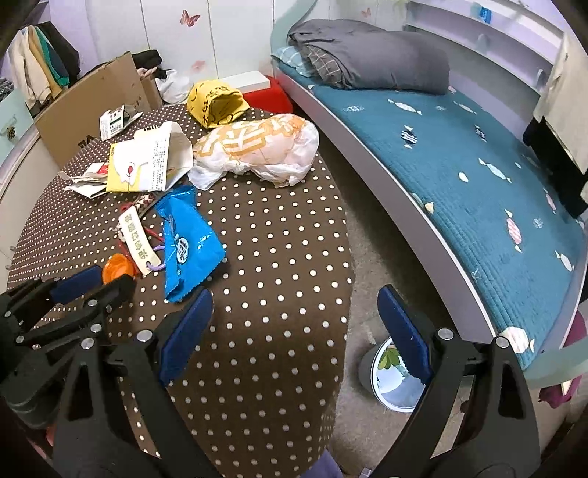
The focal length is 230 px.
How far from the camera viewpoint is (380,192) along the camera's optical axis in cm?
71.7

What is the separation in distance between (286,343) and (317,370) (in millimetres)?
25

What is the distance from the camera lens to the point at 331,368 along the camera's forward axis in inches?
4.47

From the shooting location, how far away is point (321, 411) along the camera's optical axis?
99 millimetres

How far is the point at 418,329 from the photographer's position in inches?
2.91

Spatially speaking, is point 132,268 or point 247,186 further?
point 247,186

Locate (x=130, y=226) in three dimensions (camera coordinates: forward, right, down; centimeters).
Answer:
(14.9, -13.5, 0.0)

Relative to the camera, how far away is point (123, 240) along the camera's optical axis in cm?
15.8

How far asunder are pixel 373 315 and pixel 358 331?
0.288ft

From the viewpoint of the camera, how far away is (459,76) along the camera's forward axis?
104.7 cm

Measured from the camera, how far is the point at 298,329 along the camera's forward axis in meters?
0.13

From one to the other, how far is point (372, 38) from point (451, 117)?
0.58 metres

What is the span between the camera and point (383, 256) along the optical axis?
91.7 centimetres

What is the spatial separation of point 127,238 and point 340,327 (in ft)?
0.57

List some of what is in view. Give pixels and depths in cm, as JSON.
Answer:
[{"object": "bin", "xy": [395, 374], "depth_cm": 63.9}]

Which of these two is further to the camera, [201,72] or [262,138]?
[201,72]

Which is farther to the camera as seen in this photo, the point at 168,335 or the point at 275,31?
the point at 275,31

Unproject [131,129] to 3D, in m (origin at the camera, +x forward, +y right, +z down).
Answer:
(0.291, -0.286, -0.168)
